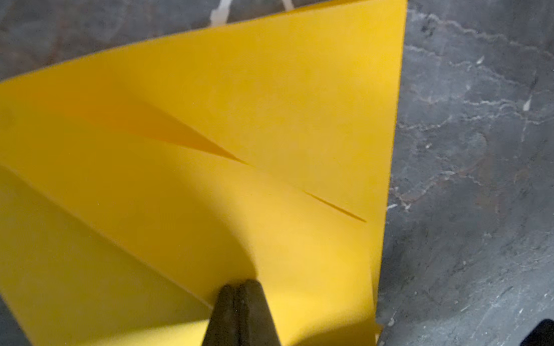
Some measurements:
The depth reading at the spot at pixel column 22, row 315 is 2.9 inches.
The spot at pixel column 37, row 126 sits 2.1 inches from the camera.
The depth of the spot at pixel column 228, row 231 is 3.4 inches.
